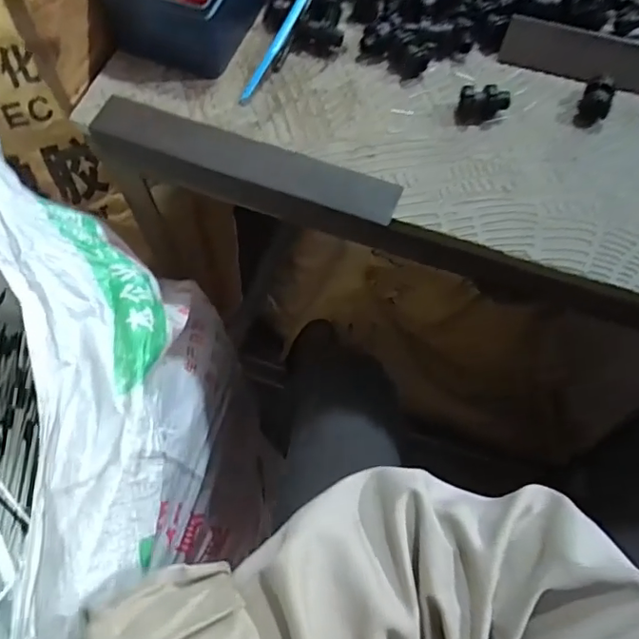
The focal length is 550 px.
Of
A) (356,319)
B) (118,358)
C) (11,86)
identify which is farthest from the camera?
(356,319)

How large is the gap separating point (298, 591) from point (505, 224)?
0.298 meters

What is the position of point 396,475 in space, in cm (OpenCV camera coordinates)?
(3.5, 7.1, 24.8)

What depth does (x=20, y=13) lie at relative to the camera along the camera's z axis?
36.0 cm

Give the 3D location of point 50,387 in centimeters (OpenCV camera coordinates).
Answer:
(-19.1, 4.8, 38.9)

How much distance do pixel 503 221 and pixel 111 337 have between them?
299mm

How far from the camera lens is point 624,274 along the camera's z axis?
1.280 feet

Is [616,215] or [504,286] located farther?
[504,286]

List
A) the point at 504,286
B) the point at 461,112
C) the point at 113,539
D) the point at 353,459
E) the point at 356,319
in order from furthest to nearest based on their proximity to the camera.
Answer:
the point at 356,319 → the point at 504,286 → the point at 353,459 → the point at 461,112 → the point at 113,539

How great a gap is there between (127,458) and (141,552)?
5.9 centimetres

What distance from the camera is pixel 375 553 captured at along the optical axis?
219mm

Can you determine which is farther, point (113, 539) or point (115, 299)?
point (115, 299)

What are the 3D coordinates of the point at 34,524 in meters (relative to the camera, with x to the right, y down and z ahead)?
(-0.180, 0.130, 0.347)

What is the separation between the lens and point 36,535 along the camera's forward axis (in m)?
0.344

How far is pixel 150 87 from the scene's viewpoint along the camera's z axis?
0.441 meters

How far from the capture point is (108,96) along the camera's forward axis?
17.15 inches

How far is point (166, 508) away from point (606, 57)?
56.5cm

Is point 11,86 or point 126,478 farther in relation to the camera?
point 11,86

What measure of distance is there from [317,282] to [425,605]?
1101 millimetres

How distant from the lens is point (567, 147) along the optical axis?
437 mm

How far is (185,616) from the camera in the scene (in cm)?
19.3

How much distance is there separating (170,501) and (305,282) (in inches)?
31.96

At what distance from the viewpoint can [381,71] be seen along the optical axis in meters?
0.460
